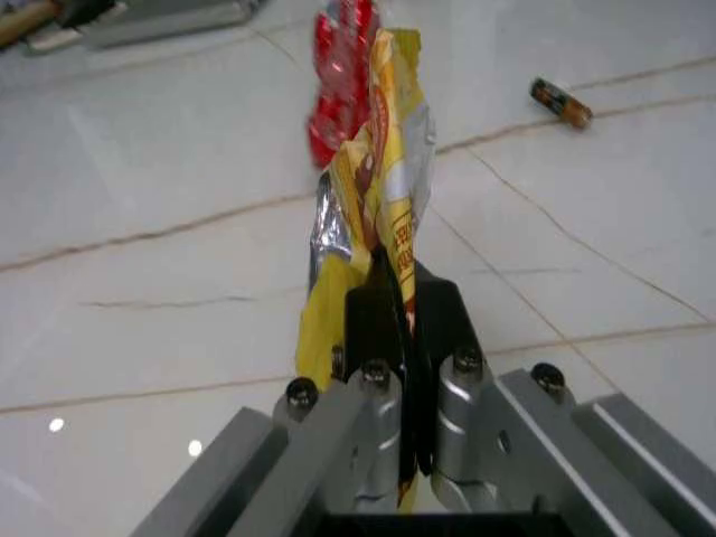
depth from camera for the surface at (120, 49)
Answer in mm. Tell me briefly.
Roughly 364 mm.
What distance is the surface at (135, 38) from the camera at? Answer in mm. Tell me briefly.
Around 374 mm.
